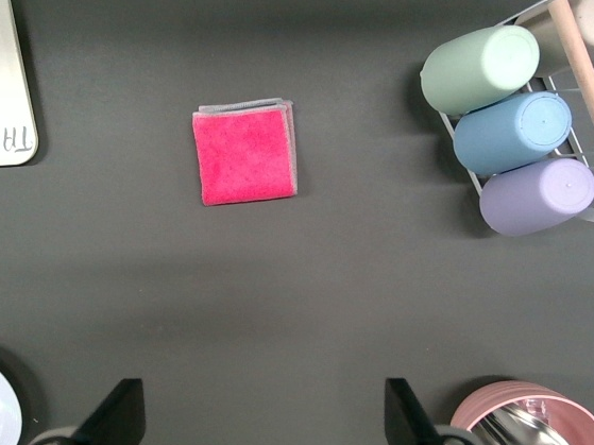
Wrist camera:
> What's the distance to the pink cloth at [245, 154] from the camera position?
50.2 centimeters
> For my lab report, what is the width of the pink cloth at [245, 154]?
12.2 centimeters
